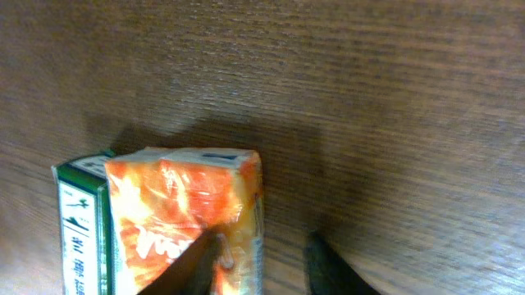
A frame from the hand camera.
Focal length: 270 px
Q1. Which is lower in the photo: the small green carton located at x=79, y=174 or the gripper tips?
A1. The gripper tips are lower in the photo.

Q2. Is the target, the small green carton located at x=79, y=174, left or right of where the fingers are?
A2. Left, judging by the image.

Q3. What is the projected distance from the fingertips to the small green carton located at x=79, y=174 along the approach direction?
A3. About 2.2 centimetres, forward only.

